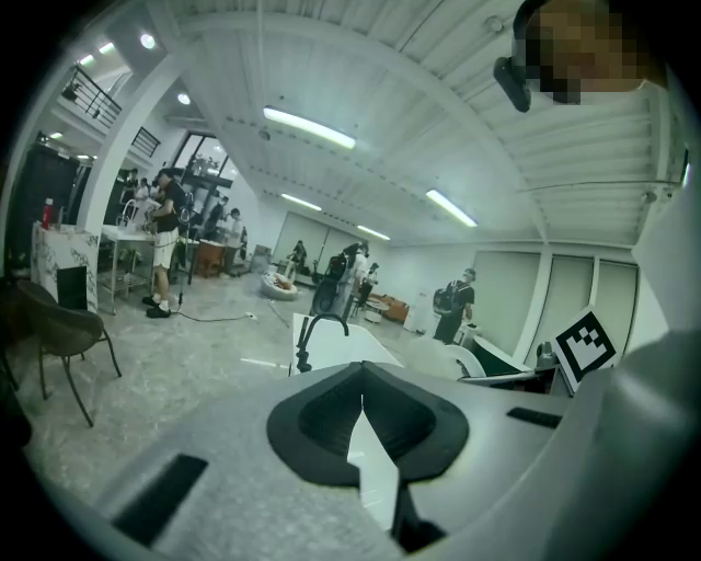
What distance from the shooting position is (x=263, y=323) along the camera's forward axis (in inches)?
82.41

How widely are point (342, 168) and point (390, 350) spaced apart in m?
3.406

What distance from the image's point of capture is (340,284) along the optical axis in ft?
6.894

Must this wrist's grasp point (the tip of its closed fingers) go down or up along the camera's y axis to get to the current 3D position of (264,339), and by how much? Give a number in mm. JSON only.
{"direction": "down", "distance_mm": 631}

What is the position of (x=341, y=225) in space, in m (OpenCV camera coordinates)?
(-0.529, -1.983, 5.694)

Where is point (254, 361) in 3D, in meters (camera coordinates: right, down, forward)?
(-0.942, 0.744, 1.315)

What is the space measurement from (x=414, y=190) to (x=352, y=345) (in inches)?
108.82

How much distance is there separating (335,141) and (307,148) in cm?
63.5

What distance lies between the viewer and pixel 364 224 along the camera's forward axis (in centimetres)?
544.1

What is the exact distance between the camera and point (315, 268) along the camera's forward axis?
5.657m

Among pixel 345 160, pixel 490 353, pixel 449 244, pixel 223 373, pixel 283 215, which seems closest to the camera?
pixel 223 373

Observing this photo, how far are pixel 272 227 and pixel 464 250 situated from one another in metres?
5.813

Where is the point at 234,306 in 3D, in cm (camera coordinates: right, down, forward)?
(-186.3, 38.9, 221.1)

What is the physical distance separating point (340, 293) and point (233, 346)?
4.439ft

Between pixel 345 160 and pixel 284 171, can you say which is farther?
pixel 284 171

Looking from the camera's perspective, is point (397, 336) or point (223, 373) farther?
point (397, 336)

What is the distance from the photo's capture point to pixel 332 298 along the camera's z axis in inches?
82.35

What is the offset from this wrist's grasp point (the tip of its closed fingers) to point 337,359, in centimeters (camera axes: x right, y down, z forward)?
(-18.0, 69.1, 136.2)

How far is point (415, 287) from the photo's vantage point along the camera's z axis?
488.9cm

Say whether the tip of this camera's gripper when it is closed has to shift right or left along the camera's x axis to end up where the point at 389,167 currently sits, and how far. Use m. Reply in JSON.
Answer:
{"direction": "right", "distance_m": 0.518}

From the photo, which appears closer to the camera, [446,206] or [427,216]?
[446,206]

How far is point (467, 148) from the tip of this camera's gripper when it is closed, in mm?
2392

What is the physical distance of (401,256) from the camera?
230.19 inches

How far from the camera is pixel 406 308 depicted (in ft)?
15.890

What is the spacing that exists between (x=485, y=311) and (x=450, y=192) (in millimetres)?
2480

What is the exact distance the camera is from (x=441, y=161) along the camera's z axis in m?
1.778

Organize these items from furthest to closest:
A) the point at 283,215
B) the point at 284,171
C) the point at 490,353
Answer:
the point at 283,215 > the point at 284,171 > the point at 490,353
